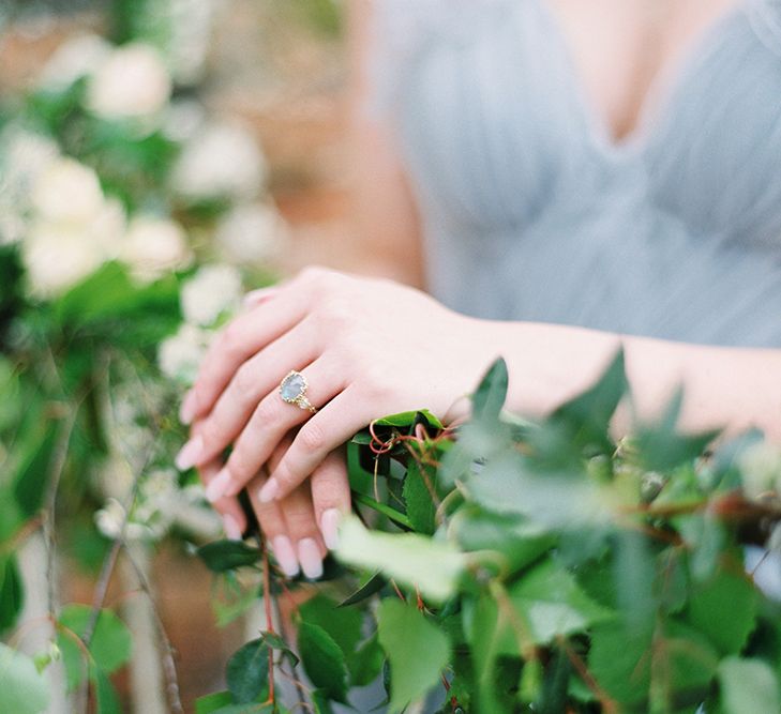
distance from camera to point (x=573, y=506)? 0.513m.
what depth is the green leaf at pixel (x=403, y=558) at 0.503m.
nearer the camera? point (x=500, y=532) or point (x=293, y=570) Point (x=500, y=532).
Estimate depth: point (x=737, y=499). 0.522m.
Could you tell me how far apart point (x=500, y=532) and the green leaf at pixel (x=403, y=558) really are? 0.055m.
